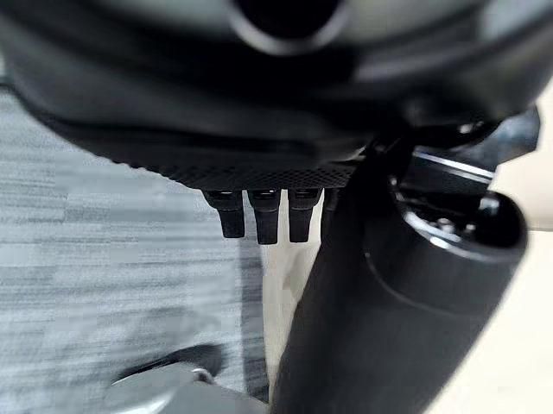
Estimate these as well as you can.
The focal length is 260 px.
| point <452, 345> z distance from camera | 7cm. |
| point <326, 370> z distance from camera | 9cm. |
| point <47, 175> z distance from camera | 56cm. |
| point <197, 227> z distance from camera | 63cm. |
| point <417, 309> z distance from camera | 7cm. |
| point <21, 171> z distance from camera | 55cm. |
